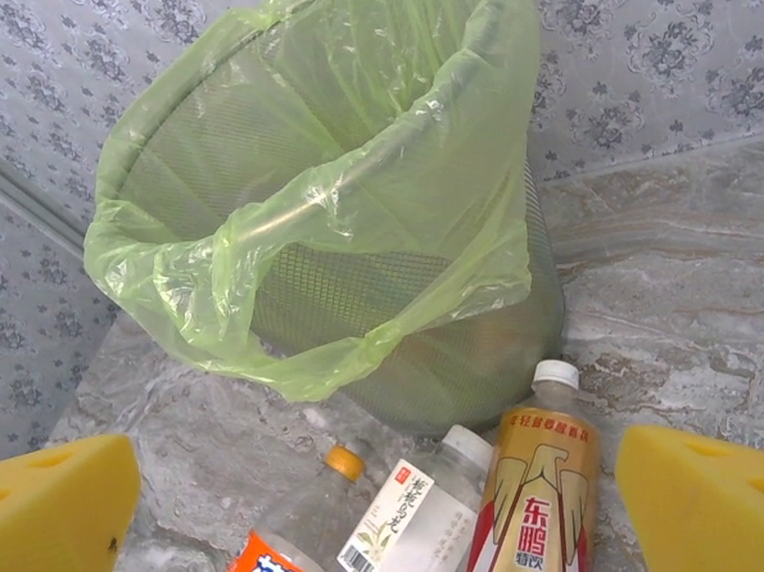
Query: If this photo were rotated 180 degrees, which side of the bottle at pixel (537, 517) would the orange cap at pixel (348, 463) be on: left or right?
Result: Right
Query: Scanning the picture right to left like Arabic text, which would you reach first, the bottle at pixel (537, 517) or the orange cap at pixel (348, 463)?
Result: The bottle
